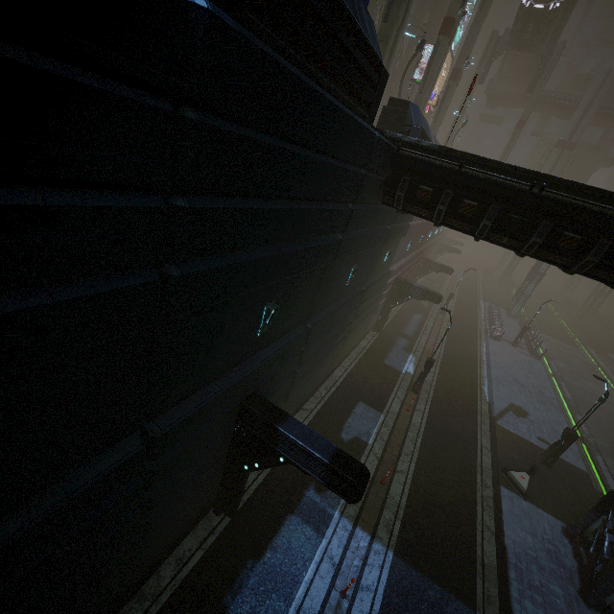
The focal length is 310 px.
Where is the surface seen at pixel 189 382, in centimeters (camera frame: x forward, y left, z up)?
(592, 227, -145)

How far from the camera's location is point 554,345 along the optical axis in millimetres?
39000

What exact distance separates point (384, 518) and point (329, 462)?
263 inches

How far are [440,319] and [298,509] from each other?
23.6 m

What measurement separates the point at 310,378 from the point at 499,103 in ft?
186

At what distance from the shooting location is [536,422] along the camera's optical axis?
20.2 metres

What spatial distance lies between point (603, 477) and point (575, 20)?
68894 mm

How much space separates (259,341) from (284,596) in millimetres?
7389

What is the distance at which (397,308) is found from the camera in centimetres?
3142

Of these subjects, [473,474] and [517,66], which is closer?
[473,474]

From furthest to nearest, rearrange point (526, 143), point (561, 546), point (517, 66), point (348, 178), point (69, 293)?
point (526, 143) > point (517, 66) > point (561, 546) > point (348, 178) > point (69, 293)

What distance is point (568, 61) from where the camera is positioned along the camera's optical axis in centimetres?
4862

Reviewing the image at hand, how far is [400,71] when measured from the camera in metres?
34.8

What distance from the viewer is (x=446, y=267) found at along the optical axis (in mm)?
32375

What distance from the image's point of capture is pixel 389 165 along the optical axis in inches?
382

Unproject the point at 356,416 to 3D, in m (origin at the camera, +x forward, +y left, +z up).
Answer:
(15.85, -2.55, -5.67)

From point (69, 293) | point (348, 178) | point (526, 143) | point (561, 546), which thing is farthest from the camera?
point (526, 143)

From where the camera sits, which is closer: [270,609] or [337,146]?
[337,146]

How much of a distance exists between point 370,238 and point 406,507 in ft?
35.1

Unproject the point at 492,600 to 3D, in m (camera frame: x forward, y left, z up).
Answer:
(10.13, -6.13, -9.67)

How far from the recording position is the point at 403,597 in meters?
9.48

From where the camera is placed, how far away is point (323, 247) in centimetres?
813

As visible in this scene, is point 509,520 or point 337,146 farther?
point 509,520
